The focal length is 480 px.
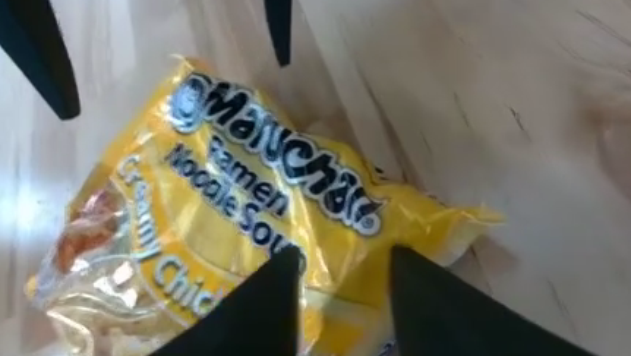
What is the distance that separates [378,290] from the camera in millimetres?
111

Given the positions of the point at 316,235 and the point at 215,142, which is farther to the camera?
the point at 215,142

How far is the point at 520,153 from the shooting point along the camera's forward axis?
135 millimetres

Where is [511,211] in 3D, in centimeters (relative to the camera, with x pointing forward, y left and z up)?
(13.1, -5.4, -0.9)

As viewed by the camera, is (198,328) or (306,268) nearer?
(198,328)

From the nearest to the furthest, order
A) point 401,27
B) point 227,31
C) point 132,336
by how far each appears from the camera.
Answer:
point 132,336
point 401,27
point 227,31

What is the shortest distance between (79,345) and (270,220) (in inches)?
3.03

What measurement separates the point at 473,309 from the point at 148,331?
9.7cm

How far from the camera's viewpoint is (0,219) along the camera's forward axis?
0.244m

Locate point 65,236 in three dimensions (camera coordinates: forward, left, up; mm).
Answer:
(166, 89, -21)

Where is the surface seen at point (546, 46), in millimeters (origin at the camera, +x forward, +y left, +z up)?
(144, -70, 40)

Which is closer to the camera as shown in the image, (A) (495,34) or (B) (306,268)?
(B) (306,268)

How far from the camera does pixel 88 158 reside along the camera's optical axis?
8.99 inches

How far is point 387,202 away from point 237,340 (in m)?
0.060

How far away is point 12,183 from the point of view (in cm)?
25.1

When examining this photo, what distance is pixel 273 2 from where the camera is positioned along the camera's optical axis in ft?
0.474

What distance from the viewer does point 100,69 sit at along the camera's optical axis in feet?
0.829

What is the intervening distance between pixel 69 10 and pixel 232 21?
5.61 inches

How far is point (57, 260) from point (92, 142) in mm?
84

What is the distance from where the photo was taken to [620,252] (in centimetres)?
11.6

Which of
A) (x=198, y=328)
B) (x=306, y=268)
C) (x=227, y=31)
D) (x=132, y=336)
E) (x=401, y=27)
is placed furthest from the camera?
(x=227, y=31)

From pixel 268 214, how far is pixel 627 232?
90 mm

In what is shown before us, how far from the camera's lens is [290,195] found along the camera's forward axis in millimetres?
126
